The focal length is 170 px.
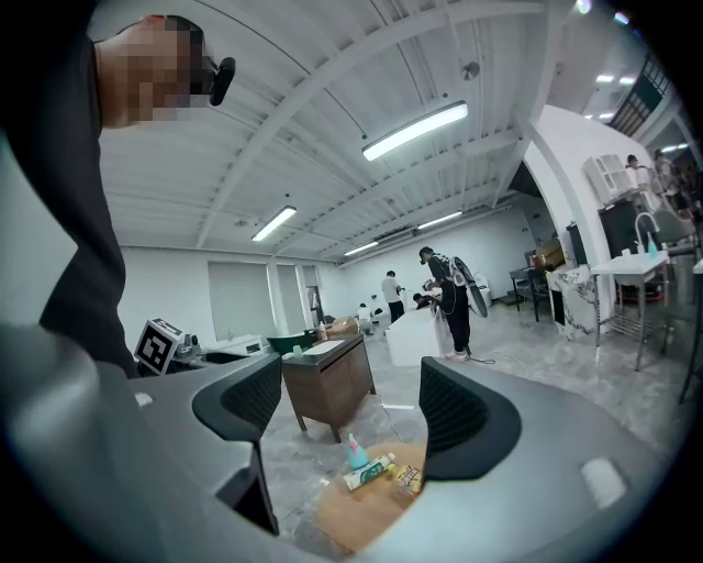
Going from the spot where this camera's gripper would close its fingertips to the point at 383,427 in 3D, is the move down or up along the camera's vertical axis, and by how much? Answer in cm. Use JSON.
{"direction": "down", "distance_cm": 121.9}

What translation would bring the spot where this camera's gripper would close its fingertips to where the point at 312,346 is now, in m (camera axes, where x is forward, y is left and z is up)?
(1.490, 0.357, -0.657)

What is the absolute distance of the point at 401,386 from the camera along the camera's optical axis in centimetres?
169.3

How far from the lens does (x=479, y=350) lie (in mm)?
1867

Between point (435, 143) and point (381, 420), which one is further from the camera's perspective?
point (435, 143)

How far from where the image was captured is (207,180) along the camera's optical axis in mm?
1524

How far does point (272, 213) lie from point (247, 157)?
1.44 meters

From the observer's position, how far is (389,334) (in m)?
2.35

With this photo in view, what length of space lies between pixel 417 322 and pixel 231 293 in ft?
12.47

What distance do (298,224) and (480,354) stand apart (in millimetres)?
3874

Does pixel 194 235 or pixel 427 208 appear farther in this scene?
pixel 427 208

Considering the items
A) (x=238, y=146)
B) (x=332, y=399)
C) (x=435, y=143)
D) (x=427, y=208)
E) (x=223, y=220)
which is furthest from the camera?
(x=427, y=208)

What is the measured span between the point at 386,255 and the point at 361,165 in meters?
3.49

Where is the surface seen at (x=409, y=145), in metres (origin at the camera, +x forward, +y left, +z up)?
(1.814, -0.812, 1.754)

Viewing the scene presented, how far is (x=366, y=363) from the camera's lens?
1682 mm

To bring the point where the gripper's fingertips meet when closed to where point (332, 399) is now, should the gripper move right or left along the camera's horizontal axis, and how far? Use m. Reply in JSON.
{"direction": "left", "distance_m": 0.117}

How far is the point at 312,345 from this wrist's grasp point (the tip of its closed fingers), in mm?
1717

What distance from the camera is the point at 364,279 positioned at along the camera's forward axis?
569.0cm

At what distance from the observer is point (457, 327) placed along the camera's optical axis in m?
1.94

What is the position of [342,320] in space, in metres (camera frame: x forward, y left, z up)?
(4.443, 0.170, -1.187)

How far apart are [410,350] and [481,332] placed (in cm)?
149.2

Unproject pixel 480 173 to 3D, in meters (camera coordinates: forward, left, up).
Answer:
(2.468, -2.625, 2.061)

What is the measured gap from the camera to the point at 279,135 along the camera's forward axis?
4.401ft

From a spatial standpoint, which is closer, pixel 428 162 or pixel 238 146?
pixel 238 146

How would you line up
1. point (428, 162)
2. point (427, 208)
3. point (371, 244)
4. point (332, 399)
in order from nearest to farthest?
point (332, 399), point (428, 162), point (427, 208), point (371, 244)

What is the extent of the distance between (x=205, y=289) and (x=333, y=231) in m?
3.19

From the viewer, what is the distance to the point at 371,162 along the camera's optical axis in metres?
2.06
